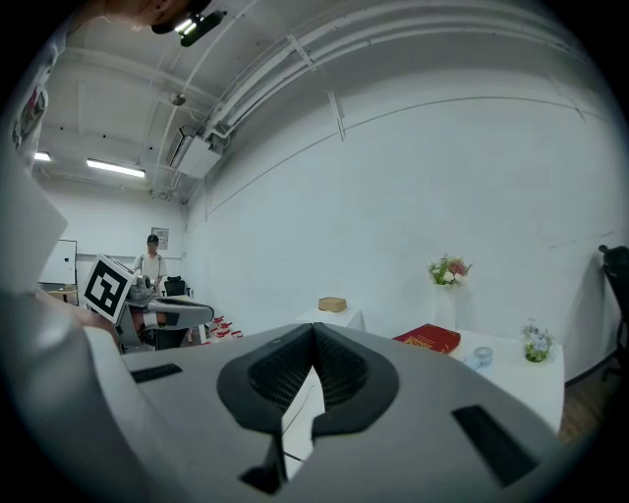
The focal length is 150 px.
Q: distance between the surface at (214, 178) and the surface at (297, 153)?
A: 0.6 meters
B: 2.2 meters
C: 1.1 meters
B
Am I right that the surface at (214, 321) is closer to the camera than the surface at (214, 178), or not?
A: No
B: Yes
B
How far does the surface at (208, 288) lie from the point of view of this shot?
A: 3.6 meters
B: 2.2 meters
B
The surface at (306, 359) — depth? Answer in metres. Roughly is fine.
0.1 meters.
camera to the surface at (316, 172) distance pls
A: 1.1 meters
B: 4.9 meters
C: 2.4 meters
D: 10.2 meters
A
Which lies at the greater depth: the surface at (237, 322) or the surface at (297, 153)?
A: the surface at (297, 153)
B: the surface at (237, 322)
B
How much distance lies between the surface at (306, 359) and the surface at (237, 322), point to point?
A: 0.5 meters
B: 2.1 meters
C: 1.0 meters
B
